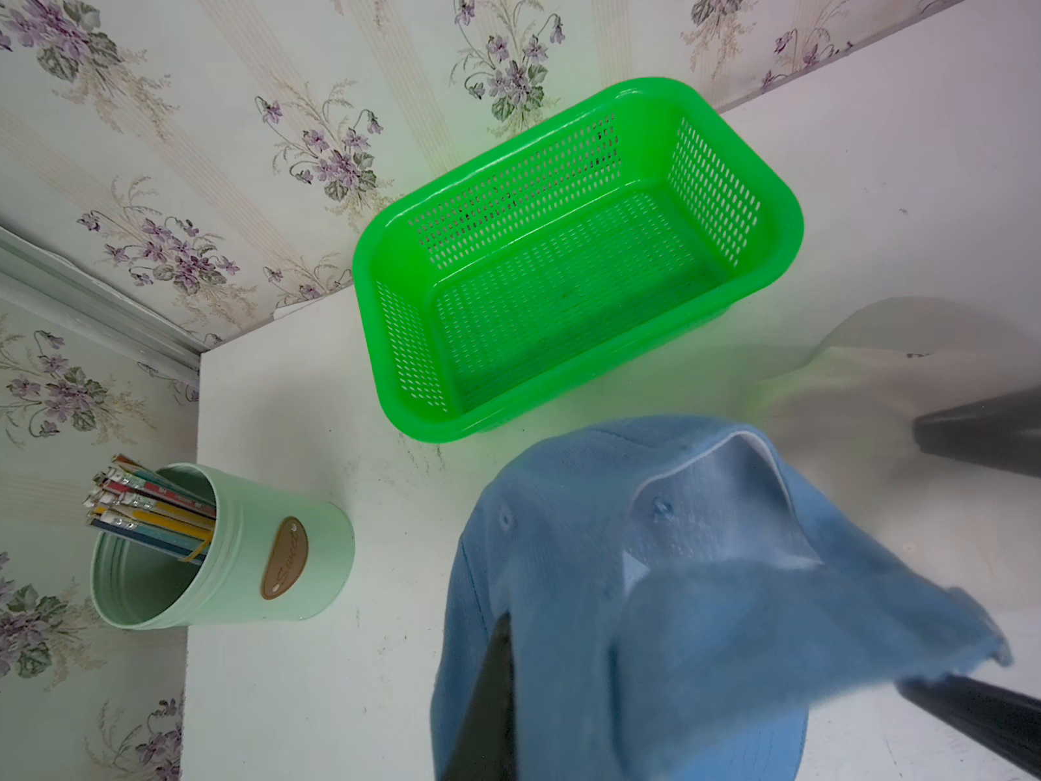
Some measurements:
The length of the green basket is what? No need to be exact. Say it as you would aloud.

Thirty-seven centimetres.

